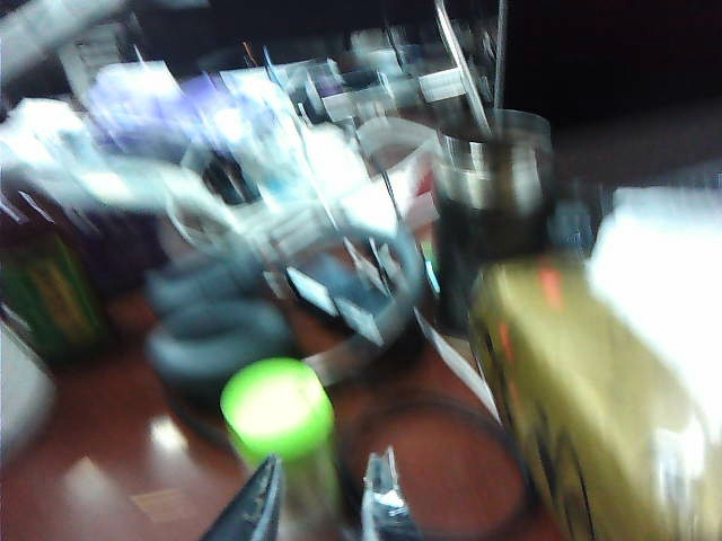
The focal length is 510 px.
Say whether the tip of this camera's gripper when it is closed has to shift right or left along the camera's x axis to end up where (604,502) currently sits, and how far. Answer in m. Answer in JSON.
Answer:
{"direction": "right", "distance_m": 0.111}

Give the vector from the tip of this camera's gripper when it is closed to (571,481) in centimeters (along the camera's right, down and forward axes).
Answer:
(10.7, 6.6, 15.3)

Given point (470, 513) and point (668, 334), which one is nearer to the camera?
point (668, 334)

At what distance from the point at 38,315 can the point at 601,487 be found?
0.386m

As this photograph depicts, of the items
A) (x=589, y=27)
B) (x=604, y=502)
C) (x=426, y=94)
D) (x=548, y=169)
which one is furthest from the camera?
(x=426, y=94)

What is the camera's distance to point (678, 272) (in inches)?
10.69

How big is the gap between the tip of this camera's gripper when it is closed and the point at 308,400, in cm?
17.6

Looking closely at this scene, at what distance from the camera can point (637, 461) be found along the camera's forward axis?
212 mm

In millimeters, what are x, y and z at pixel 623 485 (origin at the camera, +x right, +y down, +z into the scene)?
(105, 89, 211)

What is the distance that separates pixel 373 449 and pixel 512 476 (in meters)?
0.088

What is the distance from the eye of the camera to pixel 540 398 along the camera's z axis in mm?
273

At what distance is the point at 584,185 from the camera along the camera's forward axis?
448 millimetres

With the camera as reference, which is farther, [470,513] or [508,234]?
[508,234]

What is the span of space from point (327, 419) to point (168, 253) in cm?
38.9

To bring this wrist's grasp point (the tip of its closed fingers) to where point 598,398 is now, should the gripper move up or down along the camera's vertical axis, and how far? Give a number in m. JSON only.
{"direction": "down", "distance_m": 0.023}

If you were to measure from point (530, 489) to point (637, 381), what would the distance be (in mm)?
97

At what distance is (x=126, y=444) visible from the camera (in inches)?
13.86

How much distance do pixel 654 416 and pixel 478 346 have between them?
0.142 m

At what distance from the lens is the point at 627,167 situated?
0.457 m

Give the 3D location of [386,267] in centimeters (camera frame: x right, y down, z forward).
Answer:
(1.8, -0.1, 47.5)

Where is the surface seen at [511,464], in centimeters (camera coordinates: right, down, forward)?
(9.0, 12.2, 32.1)

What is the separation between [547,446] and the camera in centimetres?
27.0

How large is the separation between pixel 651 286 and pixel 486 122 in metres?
0.170

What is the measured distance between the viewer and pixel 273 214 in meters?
0.574

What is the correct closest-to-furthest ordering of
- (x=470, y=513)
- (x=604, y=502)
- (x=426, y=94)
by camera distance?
(x=604, y=502)
(x=470, y=513)
(x=426, y=94)

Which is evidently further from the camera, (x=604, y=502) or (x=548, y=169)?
(x=548, y=169)

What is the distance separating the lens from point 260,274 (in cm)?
43.1
